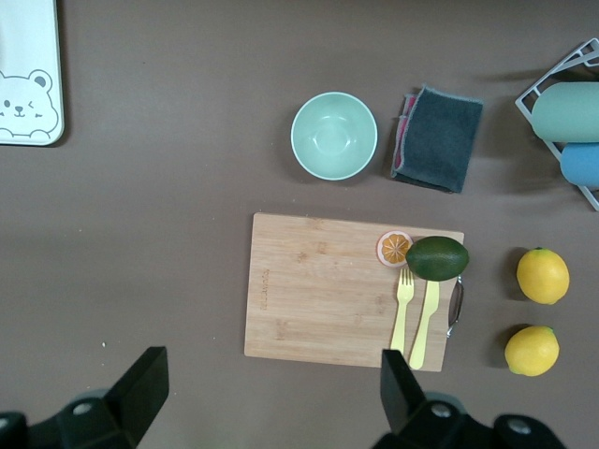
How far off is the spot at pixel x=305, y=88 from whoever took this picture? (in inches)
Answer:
about 21.5 inches
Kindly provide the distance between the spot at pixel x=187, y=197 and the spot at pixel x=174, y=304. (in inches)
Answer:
about 7.1 inches
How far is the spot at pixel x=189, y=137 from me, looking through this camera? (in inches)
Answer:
about 22.0 inches
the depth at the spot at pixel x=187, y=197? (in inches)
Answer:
about 22.5 inches
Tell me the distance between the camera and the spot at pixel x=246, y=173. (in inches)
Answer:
about 22.3 inches
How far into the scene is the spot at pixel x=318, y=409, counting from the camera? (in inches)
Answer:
about 24.6 inches
